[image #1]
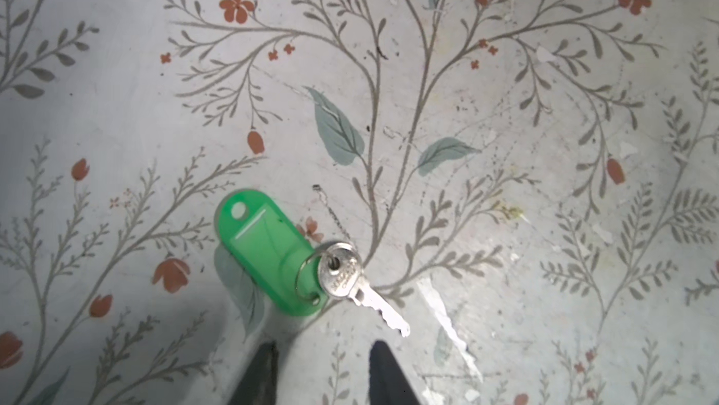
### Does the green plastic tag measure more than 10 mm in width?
yep

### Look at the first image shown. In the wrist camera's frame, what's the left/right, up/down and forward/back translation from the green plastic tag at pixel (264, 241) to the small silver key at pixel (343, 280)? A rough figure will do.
right 29 mm / down 14 mm / forward 4 mm

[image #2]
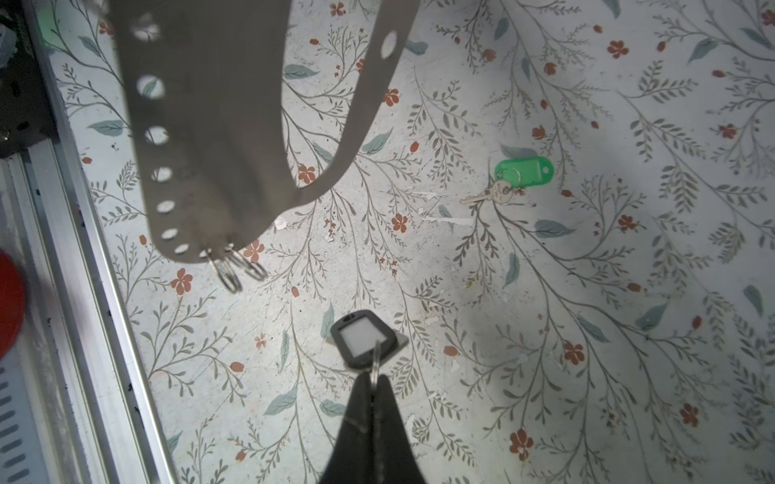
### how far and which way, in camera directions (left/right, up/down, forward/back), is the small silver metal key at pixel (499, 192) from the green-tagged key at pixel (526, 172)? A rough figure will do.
left 22 mm / down 15 mm / forward 1 mm

